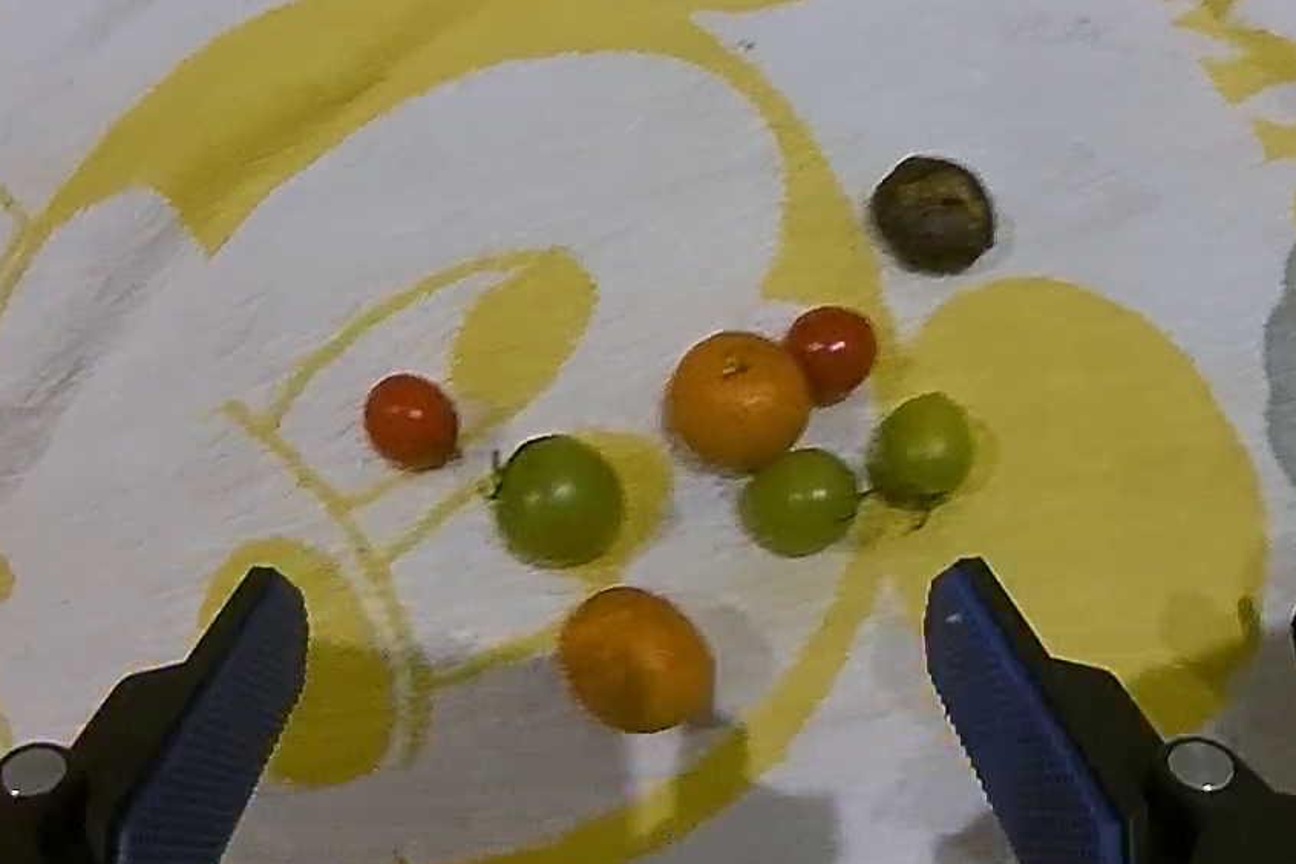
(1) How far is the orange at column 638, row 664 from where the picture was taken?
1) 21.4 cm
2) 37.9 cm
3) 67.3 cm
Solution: 1
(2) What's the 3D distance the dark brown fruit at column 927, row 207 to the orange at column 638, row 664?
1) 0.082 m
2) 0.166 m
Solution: 2
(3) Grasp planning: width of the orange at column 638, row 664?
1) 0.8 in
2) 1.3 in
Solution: 2
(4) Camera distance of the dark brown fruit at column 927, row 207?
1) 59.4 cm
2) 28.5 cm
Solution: 2
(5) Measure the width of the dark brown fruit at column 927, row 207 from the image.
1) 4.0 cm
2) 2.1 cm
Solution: 1
